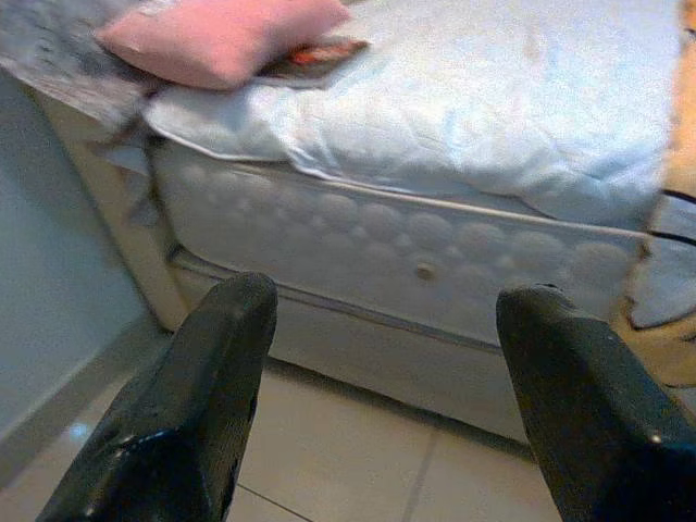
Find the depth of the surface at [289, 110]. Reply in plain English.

The camera sees the surface at [289, 110] at a depth of 67 centimetres.

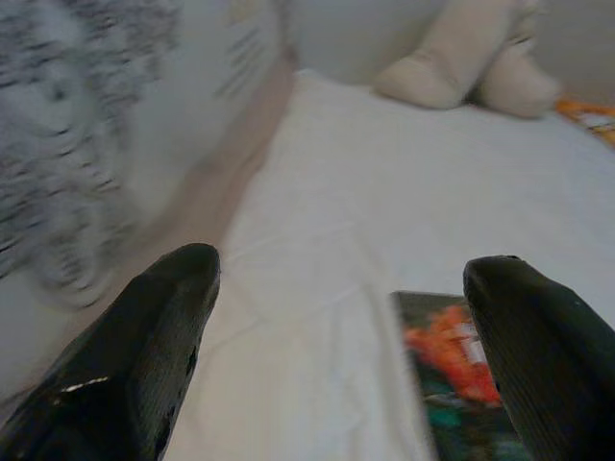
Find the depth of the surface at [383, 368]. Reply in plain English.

The camera sees the surface at [383, 368] at a depth of 32 centimetres.

